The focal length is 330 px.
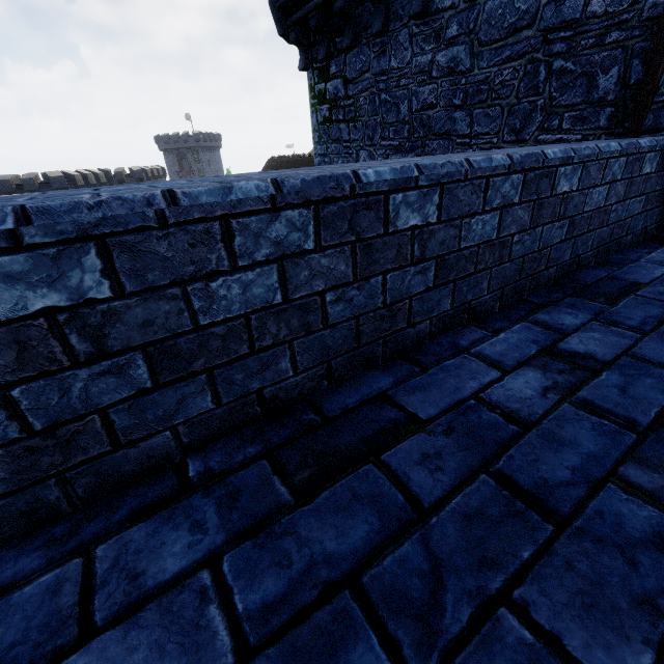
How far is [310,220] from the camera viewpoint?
1.34m

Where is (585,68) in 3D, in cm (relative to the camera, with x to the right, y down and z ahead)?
(325, -337, 425)

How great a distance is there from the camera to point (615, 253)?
3361mm

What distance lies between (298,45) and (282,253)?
10.1 meters

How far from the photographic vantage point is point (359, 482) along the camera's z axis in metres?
1.22

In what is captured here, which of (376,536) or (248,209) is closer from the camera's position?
(376,536)

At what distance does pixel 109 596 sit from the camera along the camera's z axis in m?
0.95

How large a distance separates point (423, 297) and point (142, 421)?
1.51 metres

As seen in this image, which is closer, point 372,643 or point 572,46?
point 372,643

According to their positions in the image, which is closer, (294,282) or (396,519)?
(396,519)

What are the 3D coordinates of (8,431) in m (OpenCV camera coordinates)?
(-1.00, 0.31, 1.03)

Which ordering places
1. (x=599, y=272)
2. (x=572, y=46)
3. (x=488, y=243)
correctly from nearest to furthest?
(x=488, y=243), (x=599, y=272), (x=572, y=46)

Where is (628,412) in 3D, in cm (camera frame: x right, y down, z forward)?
(129, 35, 144)

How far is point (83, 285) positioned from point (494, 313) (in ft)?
7.86

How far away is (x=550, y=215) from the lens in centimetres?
238

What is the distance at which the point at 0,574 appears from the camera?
1.05 metres

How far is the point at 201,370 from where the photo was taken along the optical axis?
1314 millimetres

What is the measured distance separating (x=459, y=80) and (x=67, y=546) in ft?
24.2

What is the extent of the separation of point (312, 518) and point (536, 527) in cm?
71

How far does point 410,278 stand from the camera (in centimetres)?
180

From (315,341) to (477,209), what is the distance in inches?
48.1

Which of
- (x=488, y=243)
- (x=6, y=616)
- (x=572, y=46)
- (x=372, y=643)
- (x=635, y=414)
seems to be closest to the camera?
(x=372, y=643)

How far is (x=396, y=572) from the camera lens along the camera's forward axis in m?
0.96
